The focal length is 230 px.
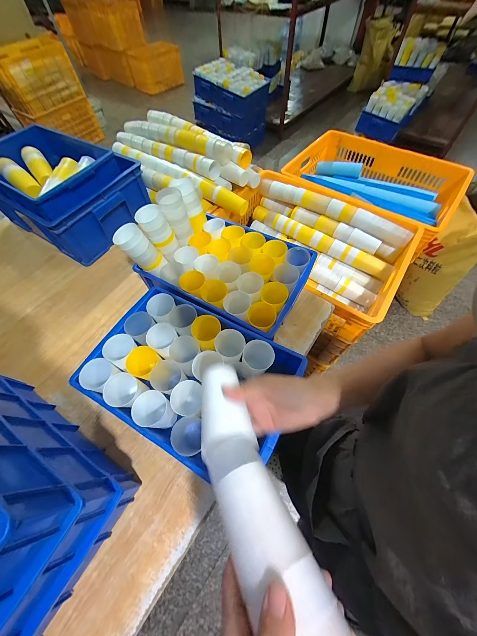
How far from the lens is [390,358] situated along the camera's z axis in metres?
0.33

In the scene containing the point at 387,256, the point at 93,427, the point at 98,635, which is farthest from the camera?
the point at 387,256

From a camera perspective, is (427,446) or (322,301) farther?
(322,301)

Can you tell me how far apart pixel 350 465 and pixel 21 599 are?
0.45 metres

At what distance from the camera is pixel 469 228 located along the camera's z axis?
103.2cm

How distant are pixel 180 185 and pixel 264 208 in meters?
0.51

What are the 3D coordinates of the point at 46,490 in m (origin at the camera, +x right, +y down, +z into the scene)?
(-0.220, 0.198, 0.269)

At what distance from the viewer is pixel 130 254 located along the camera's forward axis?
545 mm

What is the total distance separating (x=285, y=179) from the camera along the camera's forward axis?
952 mm

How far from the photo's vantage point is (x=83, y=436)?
0.51 m

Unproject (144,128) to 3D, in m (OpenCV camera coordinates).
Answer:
(-0.404, -0.813, 1.005)

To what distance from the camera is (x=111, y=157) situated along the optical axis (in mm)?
703

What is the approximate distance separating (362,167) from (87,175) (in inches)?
47.26

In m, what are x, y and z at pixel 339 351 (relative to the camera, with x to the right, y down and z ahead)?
(0.361, 0.119, 0.838)

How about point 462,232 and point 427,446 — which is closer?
point 427,446

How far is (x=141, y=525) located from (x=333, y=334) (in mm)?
689

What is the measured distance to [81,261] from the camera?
754 millimetres

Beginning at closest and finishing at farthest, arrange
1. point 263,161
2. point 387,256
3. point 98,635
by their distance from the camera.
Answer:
1. point 98,635
2. point 387,256
3. point 263,161

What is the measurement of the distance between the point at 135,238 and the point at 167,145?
625 millimetres

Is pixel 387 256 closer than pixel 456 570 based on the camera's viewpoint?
No

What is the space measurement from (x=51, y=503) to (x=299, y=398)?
0.31m

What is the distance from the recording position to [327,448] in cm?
43.1

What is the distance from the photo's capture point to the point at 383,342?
1385 mm
